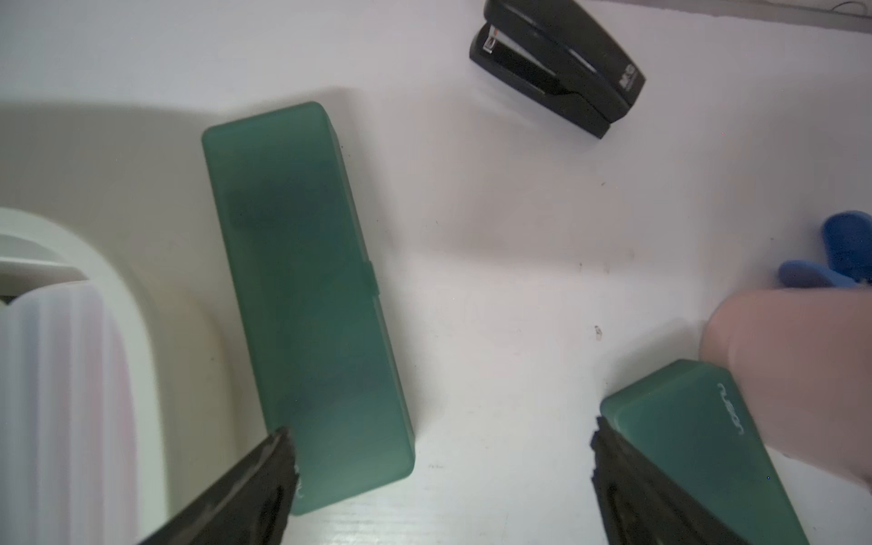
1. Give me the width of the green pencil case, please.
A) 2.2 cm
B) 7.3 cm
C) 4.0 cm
B) 7.3 cm
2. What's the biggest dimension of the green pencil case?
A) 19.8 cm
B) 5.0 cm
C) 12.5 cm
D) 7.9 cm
A) 19.8 cm
